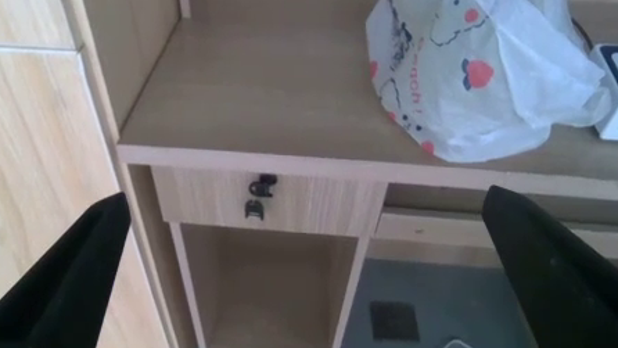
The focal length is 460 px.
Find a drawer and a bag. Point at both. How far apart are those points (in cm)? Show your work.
Drawer: at (327, 207), depth ~ 57.7 cm
Bag: at (485, 71), depth ~ 40.8 cm
Difference in the image plane ~ 16.5 cm
Depth difference = 57.7 - 40.8 = 16.9 cm
Total distance = sqrt(difference in the image plane**2 + depth difference**2) = sqrt(16.5**2 + 16.9**2) = 23.6 cm
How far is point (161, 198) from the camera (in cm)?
59.2
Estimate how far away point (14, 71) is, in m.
0.46
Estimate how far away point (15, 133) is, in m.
0.52
